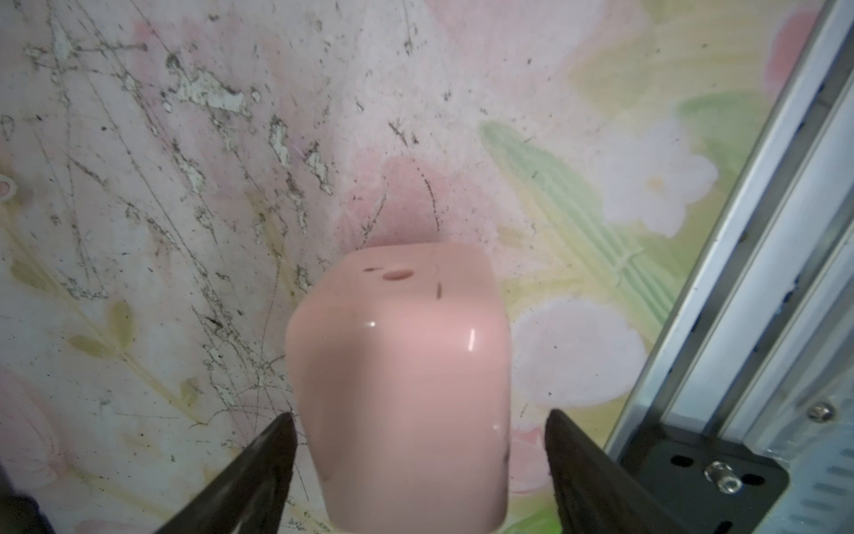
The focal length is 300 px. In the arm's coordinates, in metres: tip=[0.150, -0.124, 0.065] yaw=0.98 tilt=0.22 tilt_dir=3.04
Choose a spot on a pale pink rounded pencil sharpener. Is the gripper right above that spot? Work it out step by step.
Pale pink rounded pencil sharpener: pixel (398, 336)
Spot straight below the gripper: (421, 428)
Gap right in the picture ≈ -0.002 m
Gap up in the picture ≈ 0.043 m
Picture right, in the arm's axes = (cos(yaw), sin(yaw)) = (cos(0.98), sin(0.98)) = (0.557, 0.830)
Picture up, in the arm's axes = (-sin(yaw), cos(yaw)) = (-0.830, 0.557)
Move = gap right * picture right + gap up * picture up = -0.002 * (0.557, 0.830) + 0.043 * (-0.830, 0.557) = (-0.037, 0.022) m
Target = tip + move = (0.150, -0.124) + (-0.037, 0.022) = (0.113, -0.102) m
Length of the move = sqrt((-0.037)^2 + 0.022^2) = 0.043 m
Lined up (within 0.02 m)? 0.043 >= 0.02, so no
